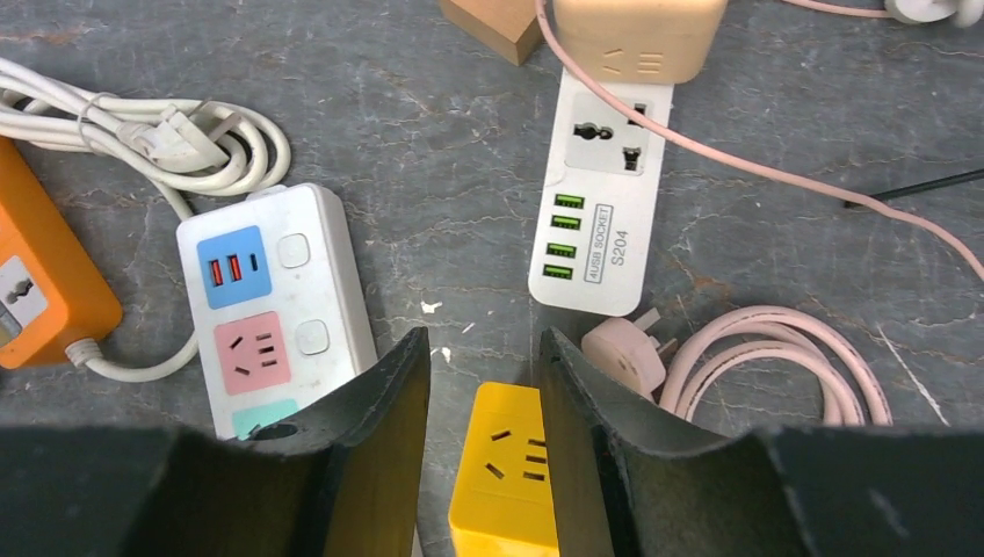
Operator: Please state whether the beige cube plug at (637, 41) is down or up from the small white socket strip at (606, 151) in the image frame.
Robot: Up
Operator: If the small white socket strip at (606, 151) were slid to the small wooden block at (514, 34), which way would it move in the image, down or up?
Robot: Up
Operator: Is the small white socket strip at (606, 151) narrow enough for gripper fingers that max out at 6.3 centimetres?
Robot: Yes
